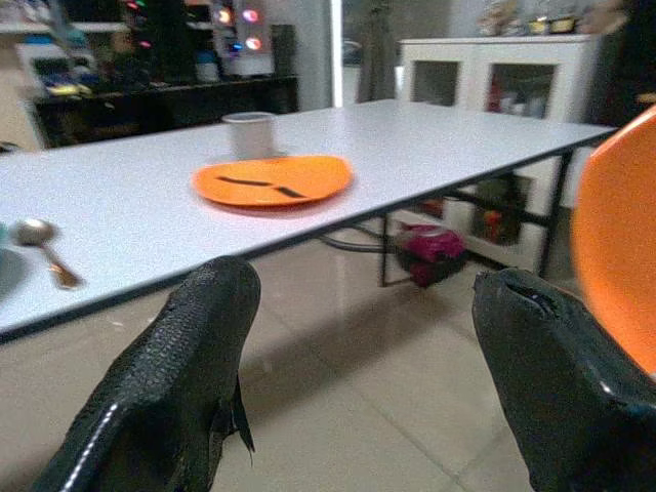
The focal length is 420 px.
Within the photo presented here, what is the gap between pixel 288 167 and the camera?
638 mm

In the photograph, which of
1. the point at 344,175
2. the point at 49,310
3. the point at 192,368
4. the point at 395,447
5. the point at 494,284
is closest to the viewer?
the point at 192,368

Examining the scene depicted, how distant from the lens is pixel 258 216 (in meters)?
0.484

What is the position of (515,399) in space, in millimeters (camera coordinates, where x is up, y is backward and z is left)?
(-30, -82, -35)

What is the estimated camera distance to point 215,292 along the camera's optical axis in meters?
0.077

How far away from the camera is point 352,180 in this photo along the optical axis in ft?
1.919

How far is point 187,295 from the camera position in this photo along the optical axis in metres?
0.075

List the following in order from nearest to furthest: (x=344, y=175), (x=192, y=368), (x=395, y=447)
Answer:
(x=192, y=368) < (x=344, y=175) < (x=395, y=447)

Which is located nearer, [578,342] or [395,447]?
[578,342]

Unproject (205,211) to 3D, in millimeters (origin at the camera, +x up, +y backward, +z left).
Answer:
(42, -501, 152)

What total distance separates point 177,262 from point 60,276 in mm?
99

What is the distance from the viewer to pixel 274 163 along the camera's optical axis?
65.2 centimetres

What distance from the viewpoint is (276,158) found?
683mm

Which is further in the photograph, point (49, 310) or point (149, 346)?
point (49, 310)

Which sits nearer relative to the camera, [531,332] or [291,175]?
[531,332]

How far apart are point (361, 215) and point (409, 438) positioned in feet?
2.220

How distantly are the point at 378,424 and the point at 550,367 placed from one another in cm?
99.9

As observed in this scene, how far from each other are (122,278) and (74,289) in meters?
0.037

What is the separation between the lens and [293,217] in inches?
18.84

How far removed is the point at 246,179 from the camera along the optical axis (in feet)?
1.967

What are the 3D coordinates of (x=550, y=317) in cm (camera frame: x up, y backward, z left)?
(-1.2, -7.2, -3.7)

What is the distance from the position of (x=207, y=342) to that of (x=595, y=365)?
6.0 cm

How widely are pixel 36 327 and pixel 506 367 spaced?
35.1 centimetres
